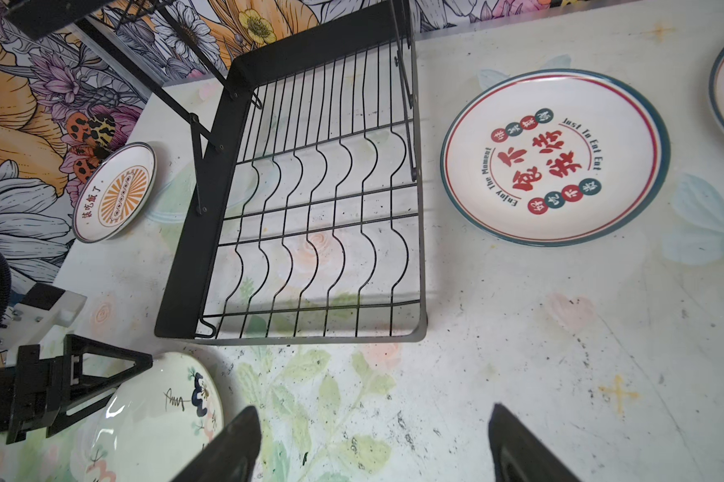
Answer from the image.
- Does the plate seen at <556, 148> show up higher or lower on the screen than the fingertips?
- In the 2D image, the plate seen at <556, 148> appears higher than the fingertips.
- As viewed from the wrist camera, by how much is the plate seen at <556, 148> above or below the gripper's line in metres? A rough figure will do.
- Estimate: 0.06 m up.
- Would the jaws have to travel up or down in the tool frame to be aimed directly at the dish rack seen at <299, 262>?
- It's down in the gripper's frame.
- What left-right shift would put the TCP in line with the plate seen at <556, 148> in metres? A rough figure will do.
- I'd say 0.20 m right.
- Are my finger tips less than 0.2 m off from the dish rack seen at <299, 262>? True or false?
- False.
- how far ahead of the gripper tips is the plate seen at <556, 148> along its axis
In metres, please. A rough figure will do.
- About 0.25 m, forward only.
